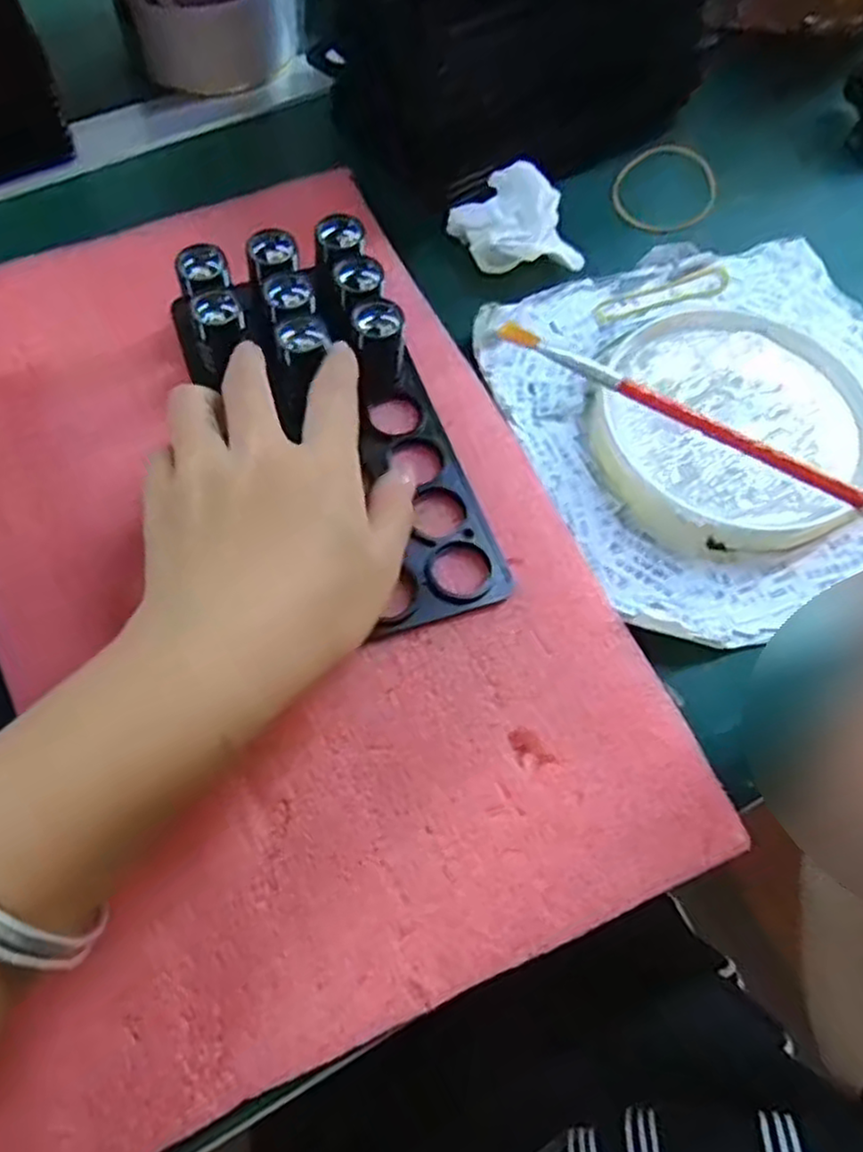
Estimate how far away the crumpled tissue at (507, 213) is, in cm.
36.3
